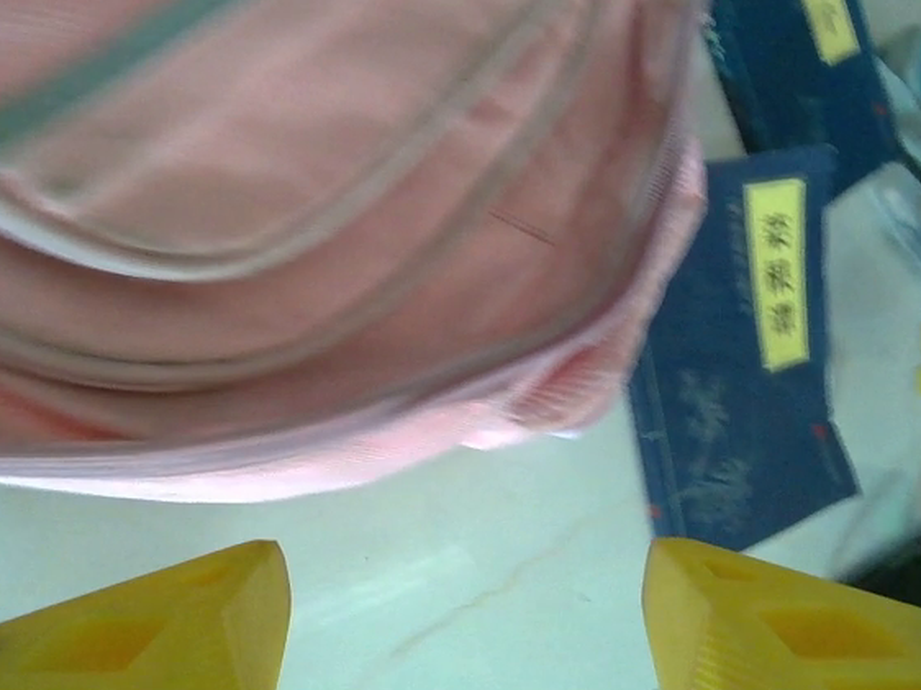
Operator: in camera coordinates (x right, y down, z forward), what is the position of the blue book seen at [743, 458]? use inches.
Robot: 5.4, 2.3, 12.1
